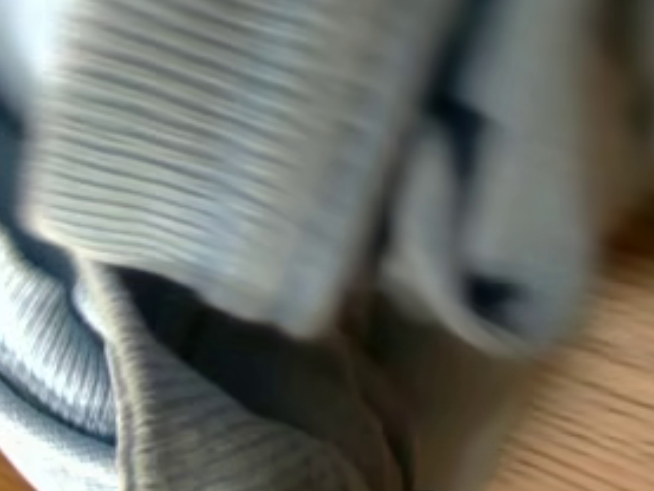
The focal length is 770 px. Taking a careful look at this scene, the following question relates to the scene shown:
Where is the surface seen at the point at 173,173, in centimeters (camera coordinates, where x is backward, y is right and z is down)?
(-7.7, -1.5, -0.7)

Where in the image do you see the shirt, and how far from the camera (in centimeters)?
[194,185], 7.7 centimeters

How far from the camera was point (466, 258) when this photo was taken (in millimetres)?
80

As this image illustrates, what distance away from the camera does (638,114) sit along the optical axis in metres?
0.089

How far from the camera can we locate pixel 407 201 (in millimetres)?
79

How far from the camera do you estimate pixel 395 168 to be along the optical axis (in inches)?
2.99

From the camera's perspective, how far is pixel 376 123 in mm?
73

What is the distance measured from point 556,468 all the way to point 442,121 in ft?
0.241

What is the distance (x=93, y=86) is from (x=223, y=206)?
0.017m

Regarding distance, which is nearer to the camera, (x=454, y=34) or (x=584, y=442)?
(x=454, y=34)

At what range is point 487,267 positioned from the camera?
0.265 ft

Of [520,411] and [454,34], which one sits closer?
[454,34]

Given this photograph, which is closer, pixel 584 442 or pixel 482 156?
pixel 482 156

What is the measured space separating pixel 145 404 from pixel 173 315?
1.0 cm

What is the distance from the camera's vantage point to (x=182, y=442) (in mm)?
86

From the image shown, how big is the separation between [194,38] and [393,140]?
0.83 inches

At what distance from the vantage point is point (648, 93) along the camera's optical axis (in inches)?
3.46

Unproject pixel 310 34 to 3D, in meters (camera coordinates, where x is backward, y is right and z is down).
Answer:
(-0.071, -0.001, -0.020)
